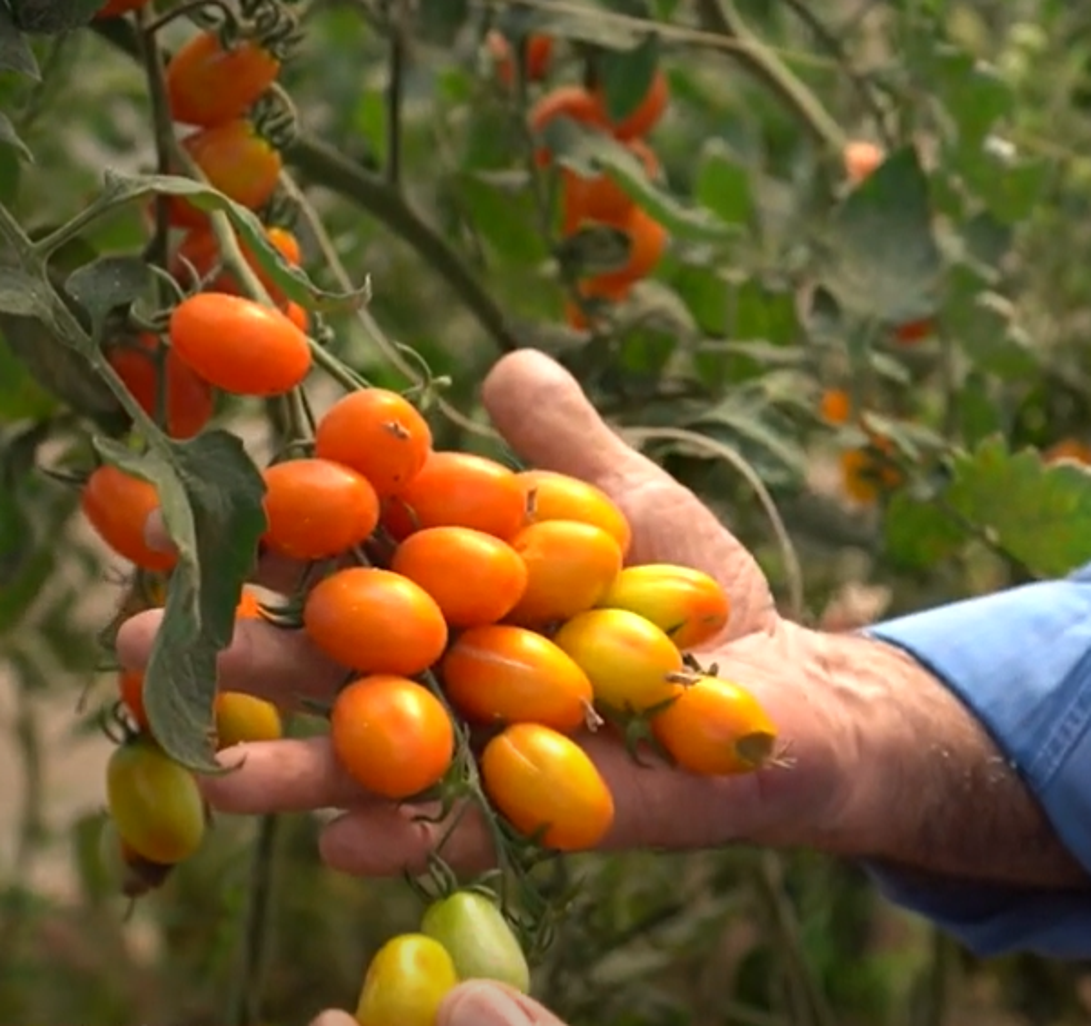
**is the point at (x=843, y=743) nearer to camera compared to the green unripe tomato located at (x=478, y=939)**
no

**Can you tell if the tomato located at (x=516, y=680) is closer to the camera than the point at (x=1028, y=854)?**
yes

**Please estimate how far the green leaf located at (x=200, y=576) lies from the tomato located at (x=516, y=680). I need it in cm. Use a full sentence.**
Going straight from the green leaf located at (x=200, y=576) to the tomato located at (x=516, y=680) covers 9.0 cm.

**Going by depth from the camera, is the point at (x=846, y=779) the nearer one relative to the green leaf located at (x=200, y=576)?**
no

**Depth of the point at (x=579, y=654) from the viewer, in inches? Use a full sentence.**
The z-distance from the camera to the point at (x=579, y=654) is 28.6 in.

